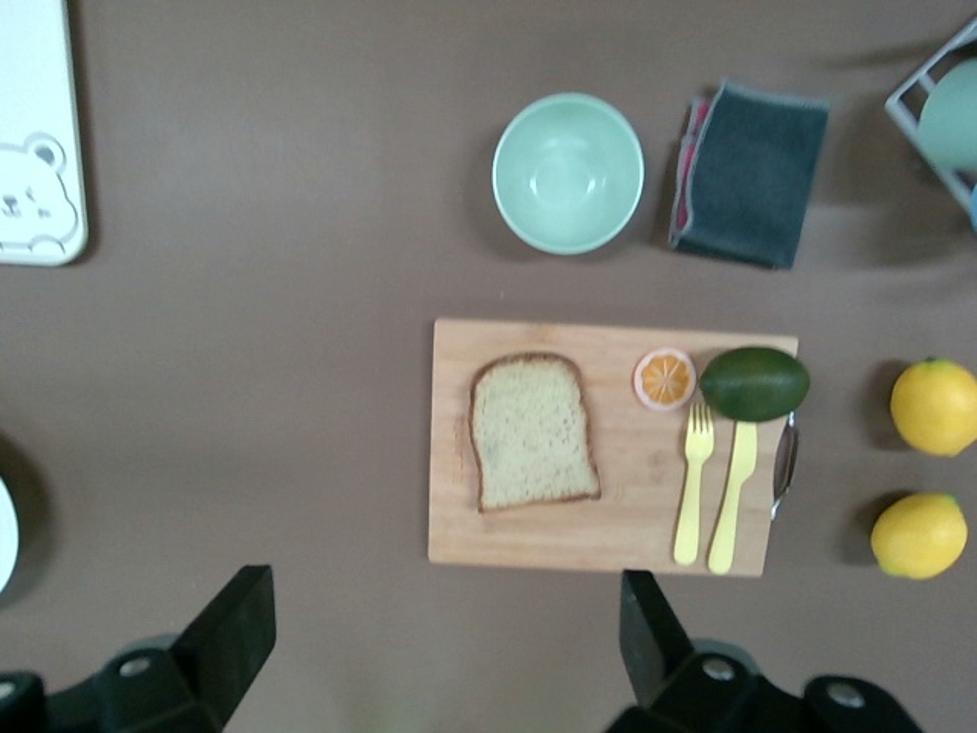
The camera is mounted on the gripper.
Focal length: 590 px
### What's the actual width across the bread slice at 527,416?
11.0 cm

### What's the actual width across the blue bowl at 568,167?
11.9 cm

